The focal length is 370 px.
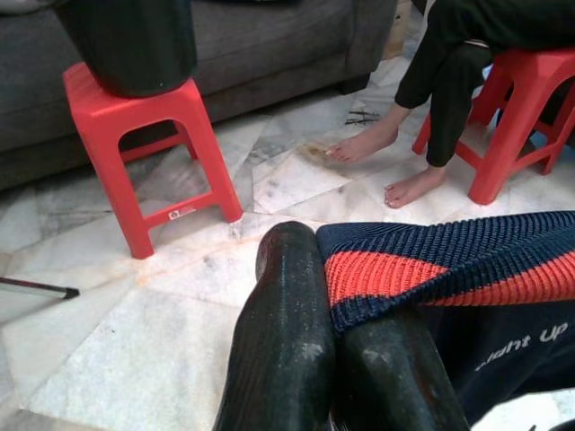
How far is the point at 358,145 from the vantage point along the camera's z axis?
1099mm

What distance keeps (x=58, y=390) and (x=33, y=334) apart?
0.164 meters

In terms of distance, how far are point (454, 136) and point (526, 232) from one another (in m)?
0.997

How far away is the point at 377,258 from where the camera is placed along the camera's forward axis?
0.220 feet

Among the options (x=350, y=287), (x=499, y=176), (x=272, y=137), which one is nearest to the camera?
(x=350, y=287)

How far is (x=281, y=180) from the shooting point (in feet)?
3.882

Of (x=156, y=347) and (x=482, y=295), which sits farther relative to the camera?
(x=156, y=347)

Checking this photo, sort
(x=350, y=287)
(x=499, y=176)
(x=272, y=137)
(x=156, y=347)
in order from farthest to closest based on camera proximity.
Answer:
(x=272, y=137) → (x=499, y=176) → (x=156, y=347) → (x=350, y=287)

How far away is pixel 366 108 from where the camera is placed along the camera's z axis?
4.700ft

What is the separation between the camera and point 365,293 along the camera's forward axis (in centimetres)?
6.1

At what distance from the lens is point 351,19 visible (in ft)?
4.141

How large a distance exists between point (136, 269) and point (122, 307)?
0.107 metres

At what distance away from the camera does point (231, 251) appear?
3.290 feet

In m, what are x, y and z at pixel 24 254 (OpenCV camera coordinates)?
(-0.726, 0.100, 0.996)

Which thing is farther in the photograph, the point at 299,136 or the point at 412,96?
the point at 299,136

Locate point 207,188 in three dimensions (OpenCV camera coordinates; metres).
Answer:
(-0.259, -0.093, 1.153)

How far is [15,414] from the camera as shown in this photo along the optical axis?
0.749 m

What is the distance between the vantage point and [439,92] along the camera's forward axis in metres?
0.901

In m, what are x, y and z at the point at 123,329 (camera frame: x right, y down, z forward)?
(-0.394, 0.264, 0.863)

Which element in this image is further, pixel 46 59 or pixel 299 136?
pixel 299 136

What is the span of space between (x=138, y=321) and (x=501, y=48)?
1.059m

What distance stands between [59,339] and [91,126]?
19.65 inches

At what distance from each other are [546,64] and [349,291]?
41.07 inches
